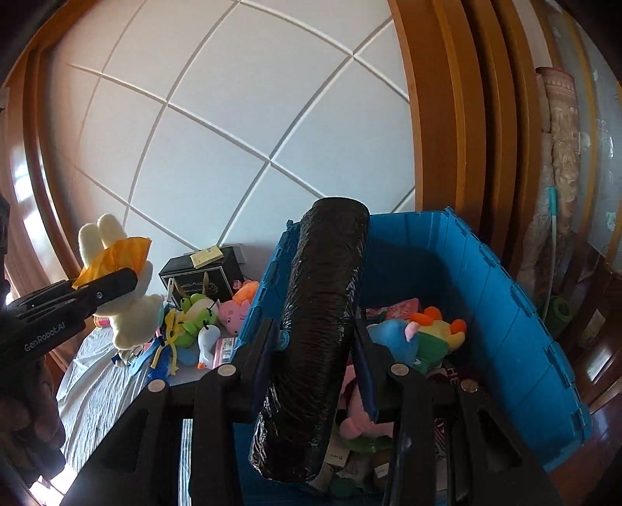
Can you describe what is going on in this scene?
A black gripper is in front of a long roll wrapped in shiny black plastic, which is over a blue bin holding colourful soft toys. More plush toys and a black box sit to the left of the bin. Behind them is a white wall with a diamond pattern of lines, next to brown wooden trim.
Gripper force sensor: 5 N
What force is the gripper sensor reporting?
5 N
Compared with the blue plush at (392, 338), is the black shiny-wrapped roll at (314, 335) closer to the camera?
Yes.
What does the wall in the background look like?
It is white with lines crossing in a diamond pattern.
